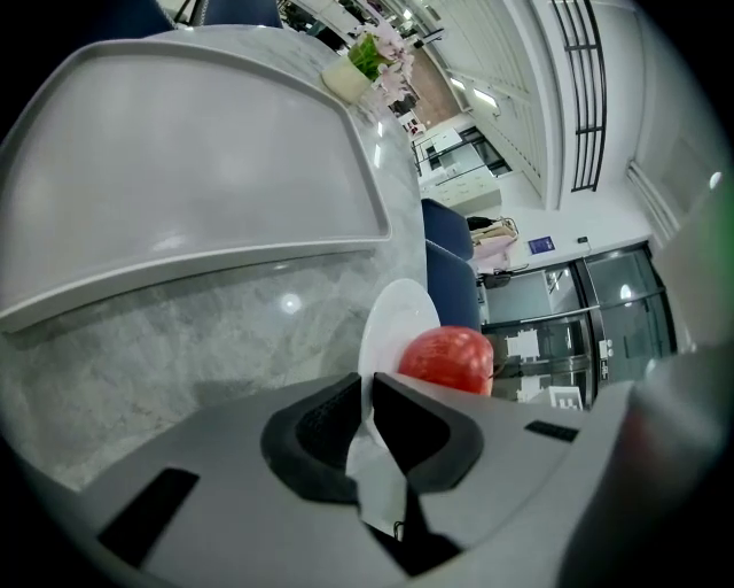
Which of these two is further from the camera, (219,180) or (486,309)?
(486,309)

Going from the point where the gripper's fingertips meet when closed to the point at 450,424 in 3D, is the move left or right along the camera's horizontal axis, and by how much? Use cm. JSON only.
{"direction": "right", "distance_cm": 2.4}

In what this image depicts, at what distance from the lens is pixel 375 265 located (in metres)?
0.237

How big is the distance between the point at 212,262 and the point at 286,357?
8.3cm

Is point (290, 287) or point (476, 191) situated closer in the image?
point (290, 287)

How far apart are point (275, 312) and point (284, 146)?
171 mm

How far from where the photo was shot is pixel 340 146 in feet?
0.677

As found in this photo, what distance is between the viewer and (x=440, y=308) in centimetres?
42.2

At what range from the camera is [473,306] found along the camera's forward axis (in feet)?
1.311

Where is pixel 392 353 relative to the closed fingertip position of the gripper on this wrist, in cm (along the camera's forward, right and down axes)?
(2.6, 1.5, -0.3)

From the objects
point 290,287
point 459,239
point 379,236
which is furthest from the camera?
point 459,239

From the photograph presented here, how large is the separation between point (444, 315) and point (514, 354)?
3.300 metres

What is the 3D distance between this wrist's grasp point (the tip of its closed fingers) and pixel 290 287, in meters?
0.093

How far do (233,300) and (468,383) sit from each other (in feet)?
0.569

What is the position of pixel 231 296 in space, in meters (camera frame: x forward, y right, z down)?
(0.098, -0.089, 0.003)

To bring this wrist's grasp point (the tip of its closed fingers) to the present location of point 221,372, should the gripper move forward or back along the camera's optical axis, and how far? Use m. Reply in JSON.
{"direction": "back", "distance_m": 0.026}

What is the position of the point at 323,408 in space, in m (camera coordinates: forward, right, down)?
(0.069, -0.019, 0.053)

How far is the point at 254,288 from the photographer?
0.112m

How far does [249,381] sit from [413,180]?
0.623 m

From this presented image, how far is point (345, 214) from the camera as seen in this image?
0.642 ft

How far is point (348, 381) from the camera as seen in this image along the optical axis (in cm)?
9.1

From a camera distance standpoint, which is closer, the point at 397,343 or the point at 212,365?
the point at 212,365

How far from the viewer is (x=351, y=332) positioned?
178mm

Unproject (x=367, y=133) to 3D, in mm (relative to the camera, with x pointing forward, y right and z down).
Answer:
(323, 6, -372)

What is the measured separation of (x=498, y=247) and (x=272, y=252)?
12.000 feet

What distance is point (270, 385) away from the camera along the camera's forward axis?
10.6 centimetres

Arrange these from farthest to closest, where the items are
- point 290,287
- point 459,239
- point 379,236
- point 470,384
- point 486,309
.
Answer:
point 486,309 → point 459,239 → point 379,236 → point 290,287 → point 470,384
